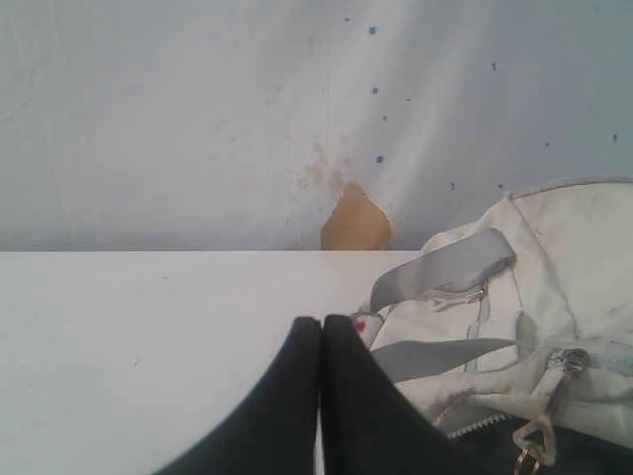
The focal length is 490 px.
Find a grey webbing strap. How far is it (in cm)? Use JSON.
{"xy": [460, 266], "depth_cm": 56.3}
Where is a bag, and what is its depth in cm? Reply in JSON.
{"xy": [476, 327], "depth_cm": 44.5}
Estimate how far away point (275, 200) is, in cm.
81.5
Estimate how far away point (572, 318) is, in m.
0.368
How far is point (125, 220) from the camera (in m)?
0.836
